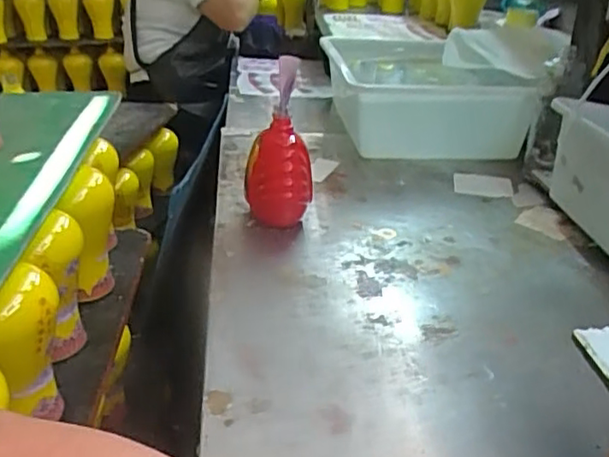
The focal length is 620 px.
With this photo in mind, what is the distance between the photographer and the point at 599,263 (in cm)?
82.6

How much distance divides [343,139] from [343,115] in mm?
117

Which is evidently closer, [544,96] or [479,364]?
[479,364]

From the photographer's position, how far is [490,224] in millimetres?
920

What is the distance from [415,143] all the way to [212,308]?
0.55m

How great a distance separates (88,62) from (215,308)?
1.39 meters

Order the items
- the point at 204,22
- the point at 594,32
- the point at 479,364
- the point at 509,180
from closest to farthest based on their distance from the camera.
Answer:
the point at 479,364 < the point at 594,32 < the point at 509,180 < the point at 204,22

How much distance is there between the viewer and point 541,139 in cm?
106.2

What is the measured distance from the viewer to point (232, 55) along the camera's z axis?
1540mm

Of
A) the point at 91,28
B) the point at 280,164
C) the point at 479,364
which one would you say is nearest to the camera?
the point at 479,364

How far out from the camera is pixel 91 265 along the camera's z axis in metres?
0.80

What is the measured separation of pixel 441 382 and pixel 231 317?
9.35 inches

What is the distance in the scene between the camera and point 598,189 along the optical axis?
2.661 feet

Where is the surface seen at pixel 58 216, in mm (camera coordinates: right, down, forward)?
(-266, -12, 687)

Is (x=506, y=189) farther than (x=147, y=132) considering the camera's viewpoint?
No

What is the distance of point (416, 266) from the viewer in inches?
31.80

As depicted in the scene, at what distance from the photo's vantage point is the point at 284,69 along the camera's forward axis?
0.82 metres

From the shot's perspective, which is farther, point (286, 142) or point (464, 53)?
point (464, 53)

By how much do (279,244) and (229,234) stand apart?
0.233 ft

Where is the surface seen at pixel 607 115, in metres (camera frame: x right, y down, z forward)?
(0.442, -0.164, 0.893)

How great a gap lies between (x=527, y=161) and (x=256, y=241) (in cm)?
48.4

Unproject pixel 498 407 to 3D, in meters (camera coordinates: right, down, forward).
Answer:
(0.185, 0.171, 0.587)

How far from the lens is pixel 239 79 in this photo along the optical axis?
1.42m
